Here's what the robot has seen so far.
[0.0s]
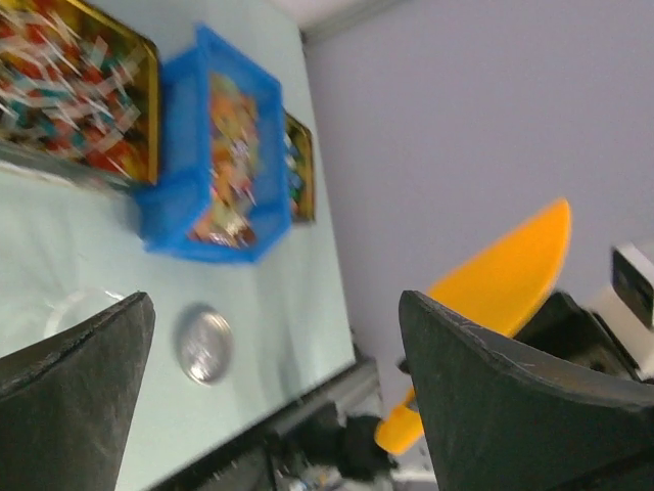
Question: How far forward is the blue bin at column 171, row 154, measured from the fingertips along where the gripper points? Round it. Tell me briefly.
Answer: 12 inches.

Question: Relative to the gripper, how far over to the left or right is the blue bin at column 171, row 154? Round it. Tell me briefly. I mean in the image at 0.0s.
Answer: Maybe 4 inches to the left.

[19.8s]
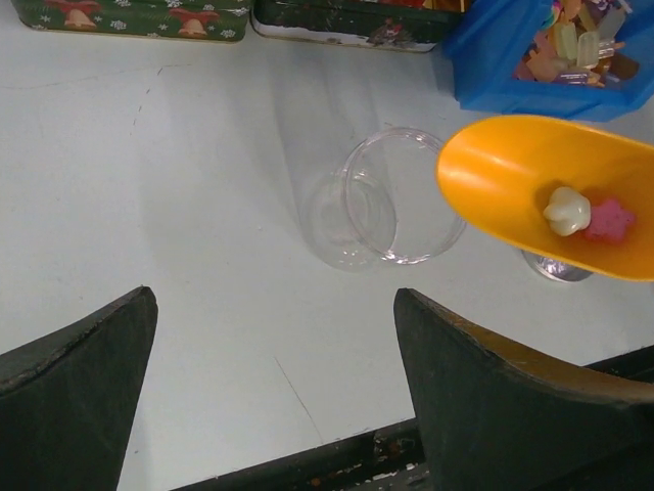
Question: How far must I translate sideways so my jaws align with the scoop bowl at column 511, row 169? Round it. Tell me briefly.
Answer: Around 5 inches to the right.

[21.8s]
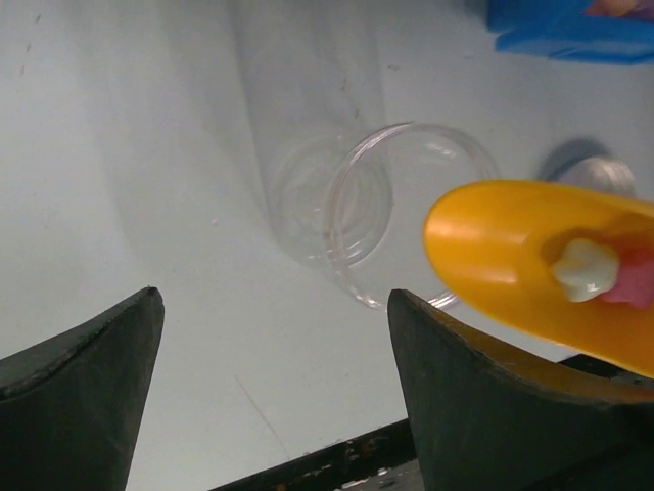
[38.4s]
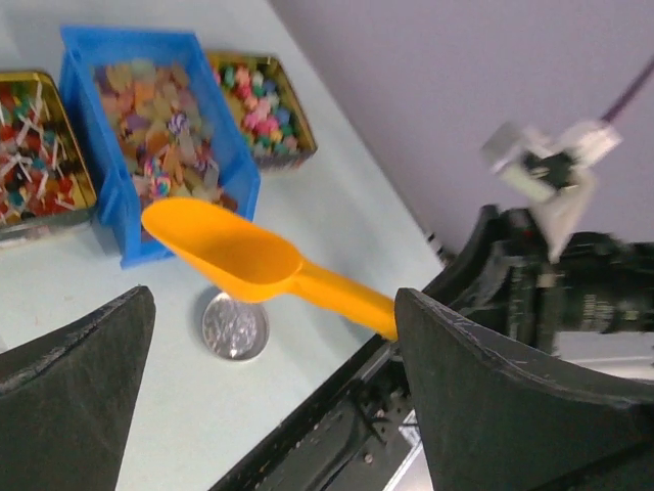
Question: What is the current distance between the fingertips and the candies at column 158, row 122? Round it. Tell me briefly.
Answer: The gap is 16 inches.

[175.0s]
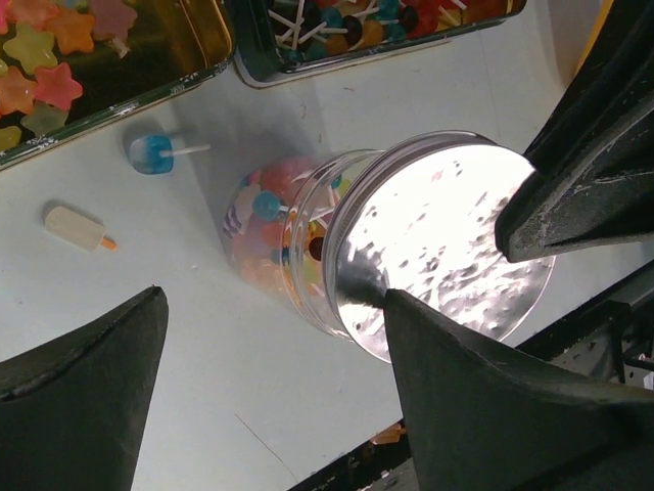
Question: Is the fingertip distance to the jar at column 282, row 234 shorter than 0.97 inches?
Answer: no

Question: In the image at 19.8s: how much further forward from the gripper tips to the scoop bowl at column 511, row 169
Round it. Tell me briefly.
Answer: Approximately 3 inches.

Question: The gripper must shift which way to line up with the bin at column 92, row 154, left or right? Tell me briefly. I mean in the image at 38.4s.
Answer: Should be left.

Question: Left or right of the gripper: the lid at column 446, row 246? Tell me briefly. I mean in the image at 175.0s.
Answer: Right for the lid at column 446, row 246.

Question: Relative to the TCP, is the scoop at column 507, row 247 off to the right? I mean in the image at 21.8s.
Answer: yes

